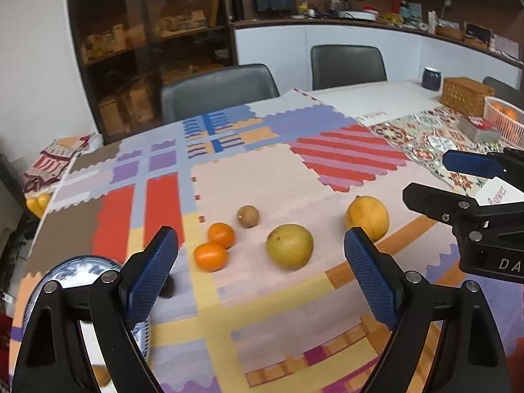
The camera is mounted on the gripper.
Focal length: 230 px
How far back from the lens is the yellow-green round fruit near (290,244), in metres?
0.219 m
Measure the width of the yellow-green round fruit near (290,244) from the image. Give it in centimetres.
4.8 cm
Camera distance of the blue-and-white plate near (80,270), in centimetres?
22.5 cm
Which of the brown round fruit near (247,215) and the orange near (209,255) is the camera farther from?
the brown round fruit
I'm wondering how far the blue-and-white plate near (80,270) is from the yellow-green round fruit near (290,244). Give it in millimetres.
283 mm
